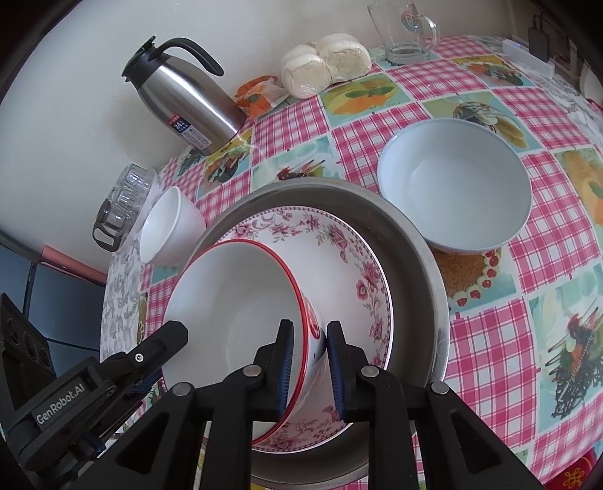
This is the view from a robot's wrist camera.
Q: Of the two, point x=227, y=85 and the steel thermos jug, which one is farther back?
A: Point x=227, y=85.
Q: Which is nearer to us in this shot, point x=344, y=69 or the wide steel basin seen at x=421, y=271?
A: The wide steel basin seen at x=421, y=271.
Q: Give a pixel on a pale blue bowl, and its distance along the optical axis in cm.
A: x=452, y=188, 14.7 centimetres
